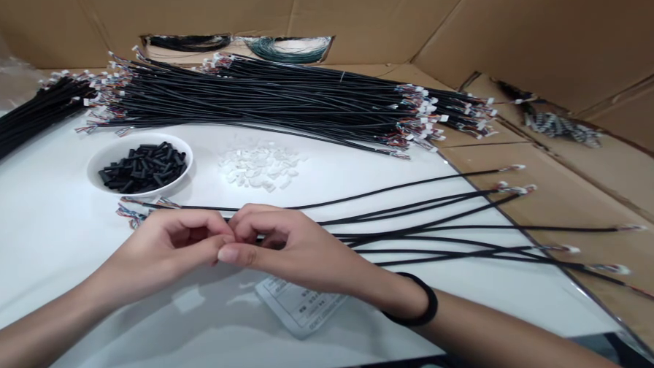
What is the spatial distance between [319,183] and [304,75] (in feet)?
0.996

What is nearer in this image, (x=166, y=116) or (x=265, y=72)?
(x=166, y=116)

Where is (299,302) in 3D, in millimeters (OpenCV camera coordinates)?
(-27, 135, 233)

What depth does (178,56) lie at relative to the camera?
40.5cm

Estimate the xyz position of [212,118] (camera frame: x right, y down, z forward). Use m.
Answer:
(-0.178, -0.139, 0.327)

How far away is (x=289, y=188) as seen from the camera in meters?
0.308

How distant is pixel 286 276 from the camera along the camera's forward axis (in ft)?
0.586

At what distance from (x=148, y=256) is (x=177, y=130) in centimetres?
26.0

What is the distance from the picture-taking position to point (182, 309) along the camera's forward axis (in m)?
0.202

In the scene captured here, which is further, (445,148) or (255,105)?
(445,148)

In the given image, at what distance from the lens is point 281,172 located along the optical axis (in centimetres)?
31.7

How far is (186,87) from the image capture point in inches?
11.76

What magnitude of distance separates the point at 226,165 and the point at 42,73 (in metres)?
0.457

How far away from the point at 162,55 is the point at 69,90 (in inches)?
10.13

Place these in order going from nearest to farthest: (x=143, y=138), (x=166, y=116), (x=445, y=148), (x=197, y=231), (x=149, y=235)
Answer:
(x=149, y=235)
(x=197, y=231)
(x=143, y=138)
(x=166, y=116)
(x=445, y=148)

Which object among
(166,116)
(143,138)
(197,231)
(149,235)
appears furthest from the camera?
(166,116)

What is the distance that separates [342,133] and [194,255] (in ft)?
1.041

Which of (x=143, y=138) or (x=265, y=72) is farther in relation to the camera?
(x=265, y=72)

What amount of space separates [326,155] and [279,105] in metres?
0.133

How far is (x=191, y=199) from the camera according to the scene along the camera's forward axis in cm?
25.6

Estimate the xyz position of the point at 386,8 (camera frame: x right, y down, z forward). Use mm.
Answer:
(124, -455, 452)

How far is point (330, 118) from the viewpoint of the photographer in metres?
0.381

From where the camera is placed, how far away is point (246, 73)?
1.339ft
